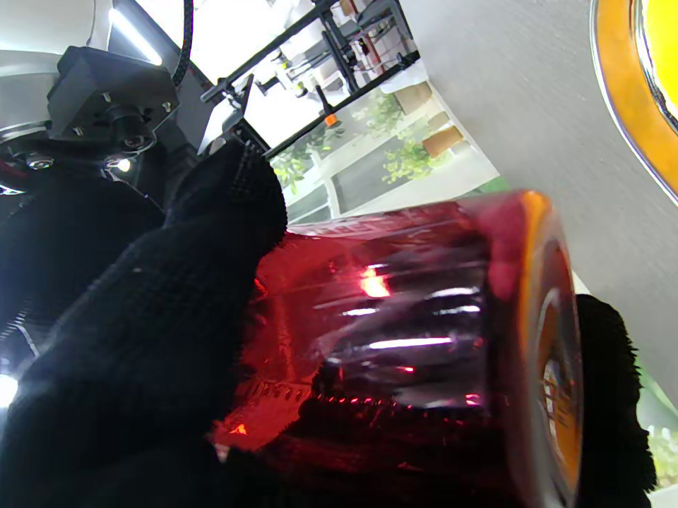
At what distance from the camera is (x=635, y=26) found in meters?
0.181

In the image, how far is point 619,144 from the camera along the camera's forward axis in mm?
249

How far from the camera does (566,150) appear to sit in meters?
0.334

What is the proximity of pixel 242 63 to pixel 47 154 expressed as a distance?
1691mm

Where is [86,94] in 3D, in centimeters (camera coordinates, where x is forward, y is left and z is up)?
(15.8, 9.8, 6.2)

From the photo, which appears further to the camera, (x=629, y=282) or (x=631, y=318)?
(x=631, y=318)

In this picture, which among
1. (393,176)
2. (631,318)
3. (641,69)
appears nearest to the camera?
(641,69)

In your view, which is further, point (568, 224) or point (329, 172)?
point (329, 172)

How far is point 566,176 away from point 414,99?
23.44 inches

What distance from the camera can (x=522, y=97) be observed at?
1.242 ft

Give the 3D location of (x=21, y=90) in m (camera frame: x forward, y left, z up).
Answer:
(0.174, 0.136, 0.070)

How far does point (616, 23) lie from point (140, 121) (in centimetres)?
23.1

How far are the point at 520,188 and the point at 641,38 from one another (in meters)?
0.393

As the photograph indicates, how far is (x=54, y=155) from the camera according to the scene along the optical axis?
0.187 metres

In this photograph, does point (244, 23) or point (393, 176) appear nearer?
point (393, 176)

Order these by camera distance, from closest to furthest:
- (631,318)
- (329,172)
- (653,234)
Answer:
1. (653,234)
2. (631,318)
3. (329,172)

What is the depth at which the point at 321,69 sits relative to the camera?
6.088ft

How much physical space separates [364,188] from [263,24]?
114.1cm

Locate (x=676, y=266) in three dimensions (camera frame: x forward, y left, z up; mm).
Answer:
(246, -228, -8)

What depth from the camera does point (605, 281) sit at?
39.1 centimetres

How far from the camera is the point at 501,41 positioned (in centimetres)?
36.8

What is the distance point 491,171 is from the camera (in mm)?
685

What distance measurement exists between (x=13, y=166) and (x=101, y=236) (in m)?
0.046
